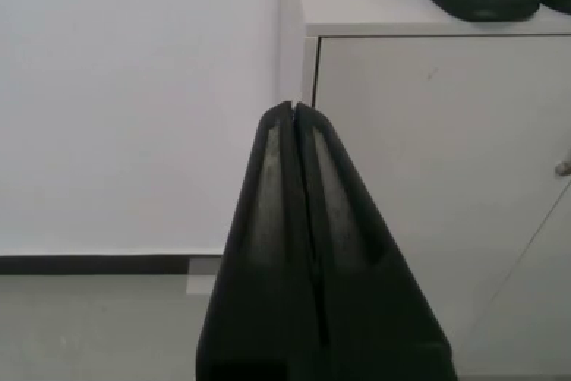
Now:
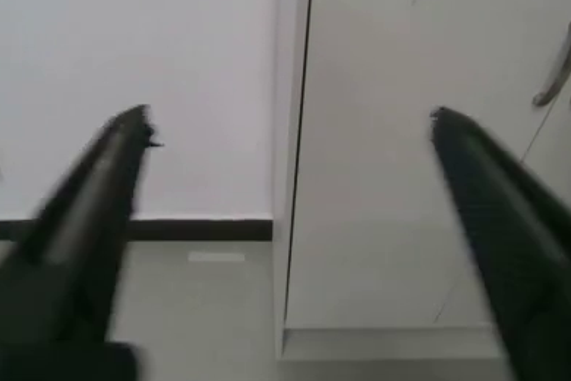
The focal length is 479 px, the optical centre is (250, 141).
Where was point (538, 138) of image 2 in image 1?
[559, 205]
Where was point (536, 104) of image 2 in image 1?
[560, 173]
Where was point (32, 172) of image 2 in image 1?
[26, 210]
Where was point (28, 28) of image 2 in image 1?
[18, 70]
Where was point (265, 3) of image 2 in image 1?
[266, 45]
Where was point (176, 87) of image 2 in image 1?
[173, 127]
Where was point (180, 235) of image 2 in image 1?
[179, 270]
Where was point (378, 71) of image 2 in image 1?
[389, 144]
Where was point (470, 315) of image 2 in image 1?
[481, 365]
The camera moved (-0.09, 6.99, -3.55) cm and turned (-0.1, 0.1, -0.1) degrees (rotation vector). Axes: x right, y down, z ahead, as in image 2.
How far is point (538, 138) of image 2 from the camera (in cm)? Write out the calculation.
Match in image 1: (559, 205)
Lens distortion: small
Corrected for the turn = (559, 205) rotated by (0.1, -0.1, 0.1) degrees = (558, 205)
Disparity in y = 205 − 138 = 67 px
Pixels from centre = 205 − 141 = 64 px
Depth = (focal length × move down − pixels from centre × move ahead) / disparity = (479 × 6.99 − 64 × (-3.55)) / 67 = (3348.21 − (-227.2)) / 67 = 3575.41 / 67 = 53.4 cm
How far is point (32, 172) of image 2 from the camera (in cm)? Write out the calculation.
Match in image 1: (26, 210)
Lens distortion: small
Corrected for the turn = (26, 210) rotated by (0.1, -0.1, 0.1) degrees = (25, 209)
Disparity in y = 209 − 172 = 37 px
Pixels from centre = 209 − 141 = 68 px
Depth = (focal length × move down − pixels from centre × move ahead) / disparity = (479 × 6.99 − 68 × (-3.55)) / 37 = (3348.21 − (-241.4)) / 37 = 3589.61 / 37 = 97.0 cm
